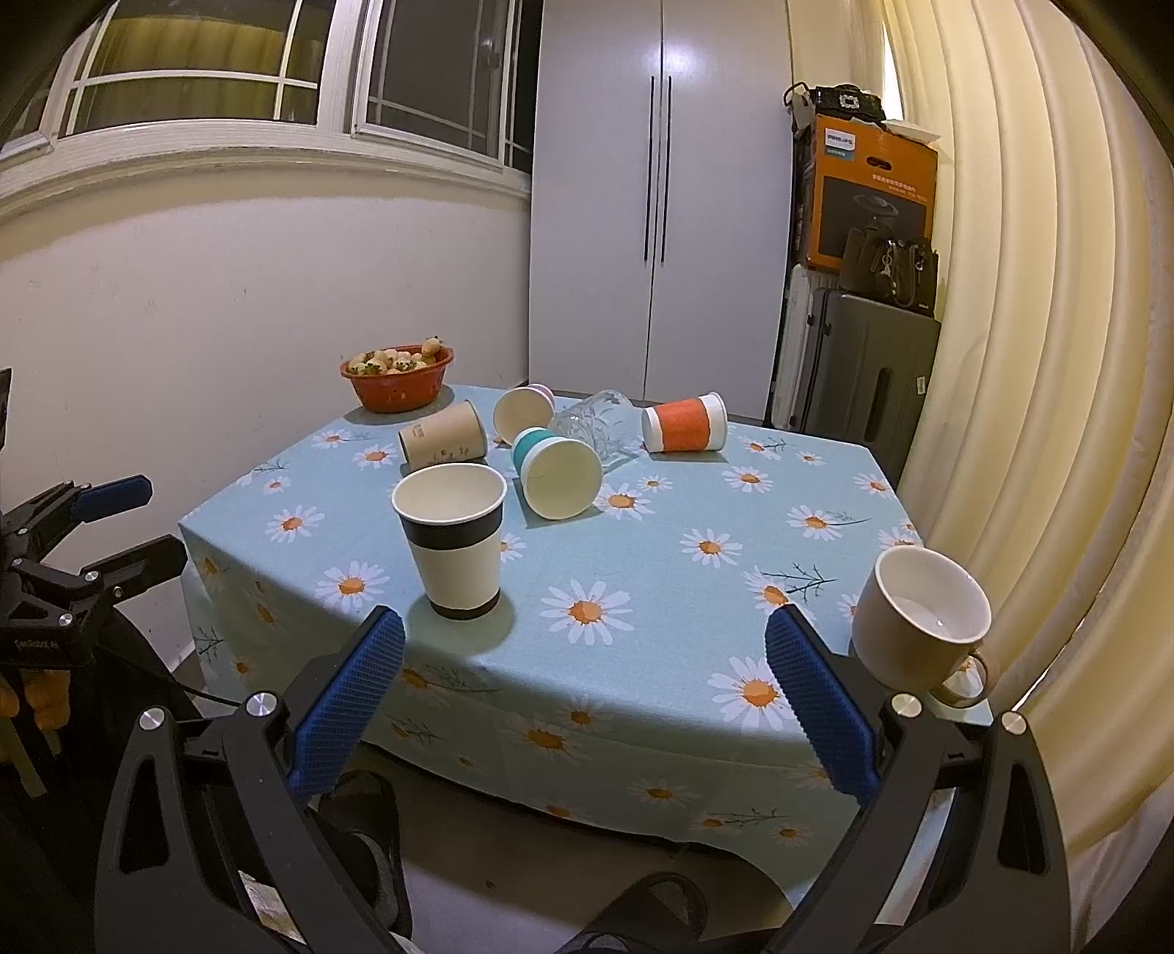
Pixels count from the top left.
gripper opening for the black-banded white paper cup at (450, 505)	6 cm
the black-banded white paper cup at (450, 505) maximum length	11 cm
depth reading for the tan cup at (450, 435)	47 cm
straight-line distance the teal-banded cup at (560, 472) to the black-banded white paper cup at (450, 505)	13 cm
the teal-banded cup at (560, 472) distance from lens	40 cm
